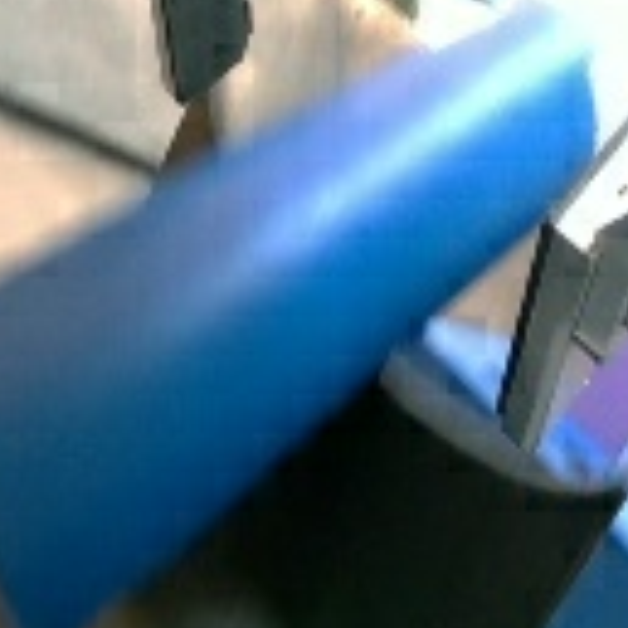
depth to the surface at x=513, y=528 ... 145 mm
greater camera distance (the surface at x=425, y=240, the surface at x=601, y=625) ... The surface at x=601, y=625
the surface at x=260, y=36 camera distance ... 537 mm
lens-to-surface at x=85, y=172 distance ... 340 mm
depth reading for the surface at x=260, y=187 ... 119 mm
depth reading for the surface at x=518, y=211 ... 152 mm
real distance the surface at x=513, y=528 to the surface at x=85, y=172 ... 253 mm
the surface at x=601, y=625 distance from the surface at x=260, y=187 ... 184 mm
